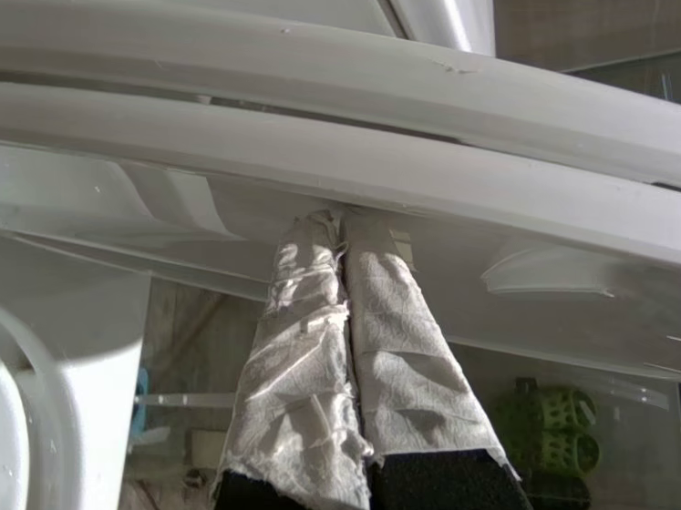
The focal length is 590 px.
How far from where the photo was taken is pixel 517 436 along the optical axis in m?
1.725

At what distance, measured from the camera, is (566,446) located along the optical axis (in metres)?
1.701

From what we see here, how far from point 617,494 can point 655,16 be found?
140.2 cm

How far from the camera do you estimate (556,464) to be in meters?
1.694

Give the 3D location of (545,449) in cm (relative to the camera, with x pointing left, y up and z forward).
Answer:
(-56.7, -54.4, 170.6)

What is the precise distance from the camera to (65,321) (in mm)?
464

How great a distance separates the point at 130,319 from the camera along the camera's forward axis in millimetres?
521

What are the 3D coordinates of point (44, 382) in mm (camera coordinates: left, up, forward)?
(234, -100, 444)

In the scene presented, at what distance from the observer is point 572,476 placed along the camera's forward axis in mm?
1681

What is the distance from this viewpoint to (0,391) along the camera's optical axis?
0.449 m

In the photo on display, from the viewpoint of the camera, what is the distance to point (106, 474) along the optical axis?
0.457 m

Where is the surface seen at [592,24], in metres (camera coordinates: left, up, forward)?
(-0.273, 0.253, 0.678)

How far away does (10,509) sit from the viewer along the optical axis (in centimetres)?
45.1
